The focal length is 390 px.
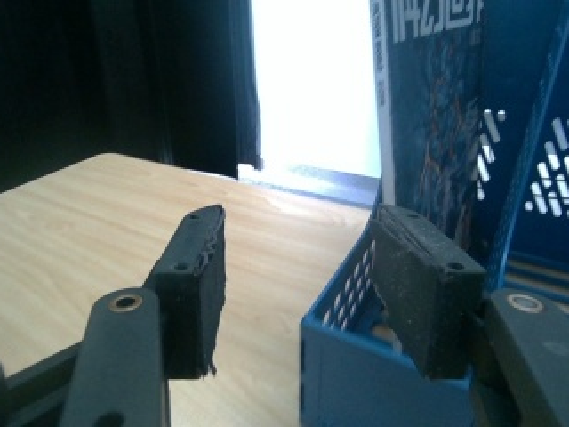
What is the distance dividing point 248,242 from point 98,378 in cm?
36.6

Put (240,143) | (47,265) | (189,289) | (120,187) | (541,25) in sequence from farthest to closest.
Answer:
(240,143) > (120,187) > (47,265) > (541,25) > (189,289)

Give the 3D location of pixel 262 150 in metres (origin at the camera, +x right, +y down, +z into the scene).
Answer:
(-0.122, -0.341, 2.089)

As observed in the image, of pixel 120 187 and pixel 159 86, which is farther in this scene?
pixel 159 86

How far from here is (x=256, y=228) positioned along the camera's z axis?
43.9 centimetres

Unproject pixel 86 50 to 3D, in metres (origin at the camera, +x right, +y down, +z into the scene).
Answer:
(-0.692, -0.569, 1.312)

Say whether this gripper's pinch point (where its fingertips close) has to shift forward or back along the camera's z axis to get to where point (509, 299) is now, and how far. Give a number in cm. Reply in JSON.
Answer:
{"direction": "back", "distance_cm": 4.5}

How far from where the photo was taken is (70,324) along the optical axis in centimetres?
31.3

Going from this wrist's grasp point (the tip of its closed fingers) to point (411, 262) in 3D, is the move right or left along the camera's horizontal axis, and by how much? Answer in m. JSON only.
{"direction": "right", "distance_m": 0.023}

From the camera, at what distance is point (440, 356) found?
77 millimetres

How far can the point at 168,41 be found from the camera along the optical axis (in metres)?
1.454

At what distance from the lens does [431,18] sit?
0.226 metres

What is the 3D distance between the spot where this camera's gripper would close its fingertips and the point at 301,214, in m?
0.355

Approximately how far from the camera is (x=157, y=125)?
1.600m

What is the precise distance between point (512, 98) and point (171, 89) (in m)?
1.425

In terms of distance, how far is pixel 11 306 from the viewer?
1.087 ft

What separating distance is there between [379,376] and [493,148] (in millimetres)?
251

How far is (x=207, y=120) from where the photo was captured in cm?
157.7

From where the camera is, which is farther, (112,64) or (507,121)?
(112,64)

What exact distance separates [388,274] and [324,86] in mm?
1811

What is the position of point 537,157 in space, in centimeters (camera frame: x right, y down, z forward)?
(21.6, -4.8, 33.7)

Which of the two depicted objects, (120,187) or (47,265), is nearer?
(47,265)

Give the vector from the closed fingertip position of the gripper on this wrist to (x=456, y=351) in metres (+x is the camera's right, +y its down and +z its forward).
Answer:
(0.030, 0.021, -0.036)

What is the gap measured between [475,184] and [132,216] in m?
0.378

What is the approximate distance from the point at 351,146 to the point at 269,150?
17.69 inches

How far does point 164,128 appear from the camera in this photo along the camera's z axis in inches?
62.28

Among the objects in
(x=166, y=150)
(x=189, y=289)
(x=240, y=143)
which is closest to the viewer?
(x=189, y=289)
